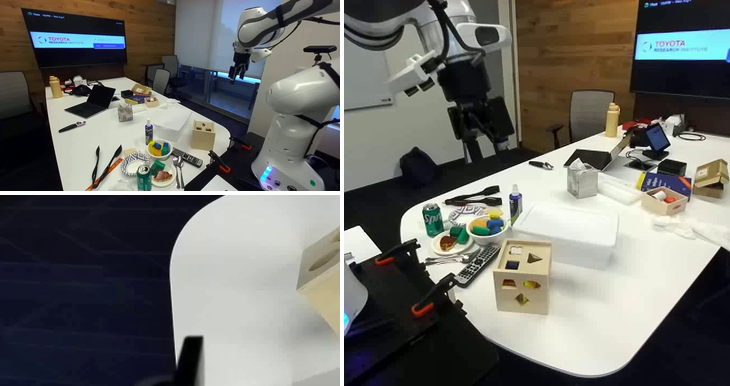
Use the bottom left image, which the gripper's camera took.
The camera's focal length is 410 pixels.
(1) For the spot at (247, 313) and the spot at (328, 237), whose distance to the camera is larger?
A: the spot at (247, 313)
B: the spot at (328, 237)
Solution: A
(2) For the spot at (39, 373) and the spot at (135, 343), whose distance to the camera is larger?
A: the spot at (135, 343)
B: the spot at (39, 373)
Solution: B
(3) How far is the spot at (67, 335) from where the picture was taken?
A: 1.92 metres
B: 1.07 metres
Solution: A
(4) What depth does the camera see the spot at (54, 333) at?
A: 0.86 metres
B: 1.94 metres
C: 2.91 metres
D: 1.29 metres
Solution: B
(5) How far into the scene is the spot at (100, 262), counting from the camera?
A: 0.93 metres
B: 1.70 metres
C: 3.11 metres
Solution: B
(6) distance the spot at (100, 262) and the spot at (135, 343)
A: 0.65 metres
B: 0.37 metres
Solution: B
(7) What's the distance between the spot at (39, 373) and the spot at (247, 313)?
A: 1.63 metres
B: 0.78 metres
Solution: A
